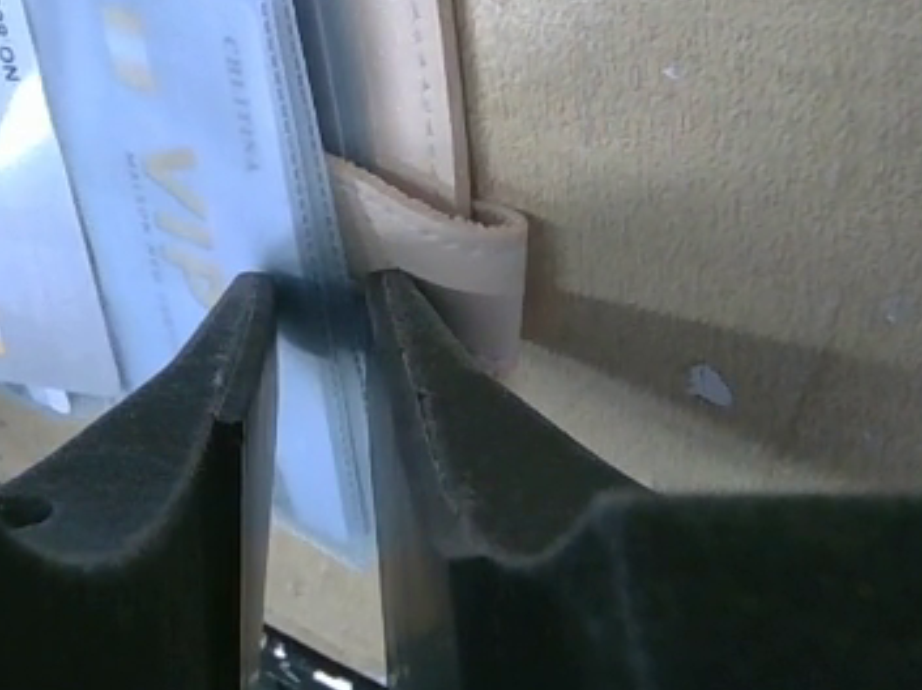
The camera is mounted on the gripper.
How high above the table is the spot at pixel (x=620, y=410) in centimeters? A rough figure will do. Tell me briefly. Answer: Its height is 0 cm.
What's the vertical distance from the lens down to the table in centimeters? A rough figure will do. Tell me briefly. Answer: The camera is at 10 cm.
